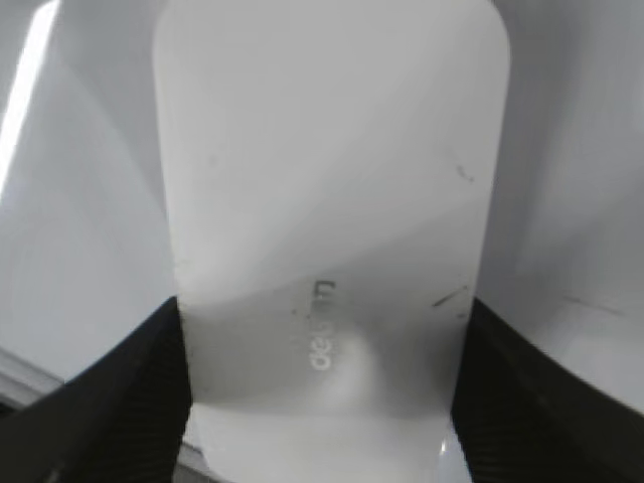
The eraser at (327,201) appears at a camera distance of 0.091m.
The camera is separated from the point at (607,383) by 0.145m.
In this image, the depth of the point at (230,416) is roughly 0.113m.
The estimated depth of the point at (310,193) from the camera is 0.090m.
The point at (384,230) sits 0.093m from the camera.
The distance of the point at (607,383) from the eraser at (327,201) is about 0.111m.
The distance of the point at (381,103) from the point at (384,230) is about 0.024m.
